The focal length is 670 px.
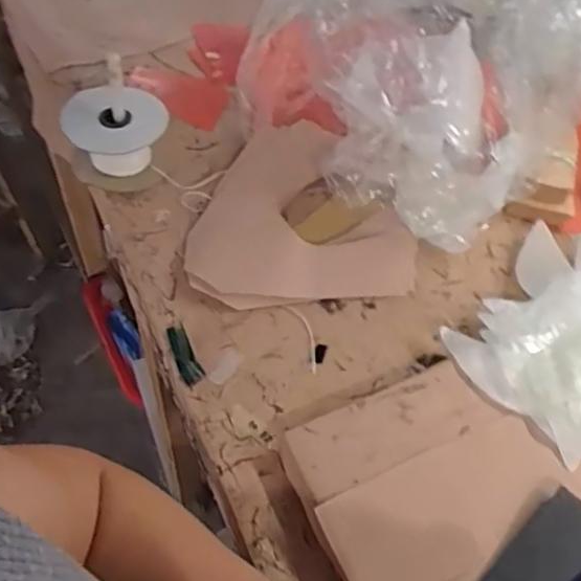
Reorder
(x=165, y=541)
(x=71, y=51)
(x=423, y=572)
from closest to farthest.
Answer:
(x=165, y=541) < (x=423, y=572) < (x=71, y=51)

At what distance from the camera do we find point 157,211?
61.3 centimetres

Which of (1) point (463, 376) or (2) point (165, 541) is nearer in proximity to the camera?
(2) point (165, 541)

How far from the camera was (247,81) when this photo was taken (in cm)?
69.6

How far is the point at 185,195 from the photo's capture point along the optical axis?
0.624 m

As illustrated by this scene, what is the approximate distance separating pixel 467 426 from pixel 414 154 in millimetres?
223

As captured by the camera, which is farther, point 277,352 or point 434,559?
point 277,352

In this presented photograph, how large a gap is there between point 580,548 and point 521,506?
4.5 cm

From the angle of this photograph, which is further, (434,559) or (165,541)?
(434,559)

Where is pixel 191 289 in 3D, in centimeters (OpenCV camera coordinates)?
(-8.3, 0.0, 56.3)

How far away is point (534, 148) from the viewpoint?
1.882ft

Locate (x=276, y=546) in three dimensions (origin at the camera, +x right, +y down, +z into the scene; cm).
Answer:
(-1.0, 18.0, 46.0)

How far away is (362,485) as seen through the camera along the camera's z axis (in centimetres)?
46.4

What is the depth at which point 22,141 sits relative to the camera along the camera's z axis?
5.510ft

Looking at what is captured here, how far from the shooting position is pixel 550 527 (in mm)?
454

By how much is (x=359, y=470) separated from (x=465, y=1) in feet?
1.248

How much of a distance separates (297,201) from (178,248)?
0.122 m

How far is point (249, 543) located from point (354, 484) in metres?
0.085

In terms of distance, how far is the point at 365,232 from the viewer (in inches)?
23.85

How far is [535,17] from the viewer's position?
52.9 cm

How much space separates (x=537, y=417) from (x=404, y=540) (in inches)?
5.46

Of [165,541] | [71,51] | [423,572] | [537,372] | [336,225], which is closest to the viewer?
[165,541]

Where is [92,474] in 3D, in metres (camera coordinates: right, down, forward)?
(-0.123, 0.115, 0.408)
